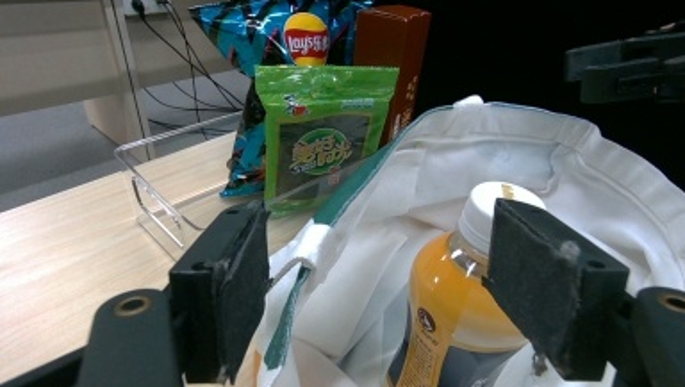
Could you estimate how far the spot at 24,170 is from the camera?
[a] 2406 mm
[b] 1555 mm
b
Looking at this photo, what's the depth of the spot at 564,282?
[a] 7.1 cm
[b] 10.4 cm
a
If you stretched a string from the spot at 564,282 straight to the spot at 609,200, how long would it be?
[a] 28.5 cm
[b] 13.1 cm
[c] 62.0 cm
a
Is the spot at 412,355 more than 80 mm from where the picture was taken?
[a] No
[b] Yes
b
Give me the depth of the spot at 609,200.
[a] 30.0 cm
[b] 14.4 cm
a
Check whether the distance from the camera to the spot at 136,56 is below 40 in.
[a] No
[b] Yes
a
